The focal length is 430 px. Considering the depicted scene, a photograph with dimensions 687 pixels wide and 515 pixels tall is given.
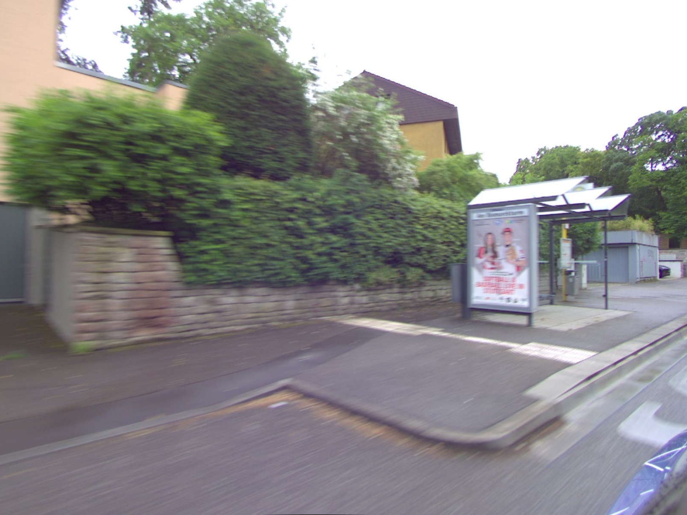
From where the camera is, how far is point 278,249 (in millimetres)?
7913

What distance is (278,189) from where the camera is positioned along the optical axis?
7987 mm

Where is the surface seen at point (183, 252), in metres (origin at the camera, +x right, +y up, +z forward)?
(-2.73, 0.07, 7.09)

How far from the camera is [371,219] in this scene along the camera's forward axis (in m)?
9.62

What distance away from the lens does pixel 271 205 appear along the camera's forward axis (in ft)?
25.9

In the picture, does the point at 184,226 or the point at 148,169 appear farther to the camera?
the point at 184,226

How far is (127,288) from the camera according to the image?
6.24 metres

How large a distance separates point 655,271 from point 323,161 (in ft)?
91.2

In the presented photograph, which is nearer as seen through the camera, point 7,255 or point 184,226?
point 184,226

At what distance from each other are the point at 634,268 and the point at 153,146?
94.8 ft

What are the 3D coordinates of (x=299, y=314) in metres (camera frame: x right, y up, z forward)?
(-0.89, -1.11, 8.53)

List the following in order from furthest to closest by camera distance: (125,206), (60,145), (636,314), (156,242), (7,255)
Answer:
(636,314) > (7,255) > (125,206) > (156,242) > (60,145)

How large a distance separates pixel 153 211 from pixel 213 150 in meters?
1.54

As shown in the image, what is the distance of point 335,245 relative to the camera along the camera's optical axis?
28.9 ft

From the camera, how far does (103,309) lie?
19.7 feet

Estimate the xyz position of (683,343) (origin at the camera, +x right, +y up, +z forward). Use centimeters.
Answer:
(579, -141, 768)

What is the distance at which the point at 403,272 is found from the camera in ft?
35.9

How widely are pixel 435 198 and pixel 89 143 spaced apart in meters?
9.70

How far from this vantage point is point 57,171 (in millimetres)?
5452

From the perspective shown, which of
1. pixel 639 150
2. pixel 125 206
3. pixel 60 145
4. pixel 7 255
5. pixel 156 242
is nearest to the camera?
pixel 60 145

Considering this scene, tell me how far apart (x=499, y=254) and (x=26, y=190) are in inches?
337

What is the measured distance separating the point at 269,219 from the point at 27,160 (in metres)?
3.80

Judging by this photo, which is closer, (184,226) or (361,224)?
(184,226)
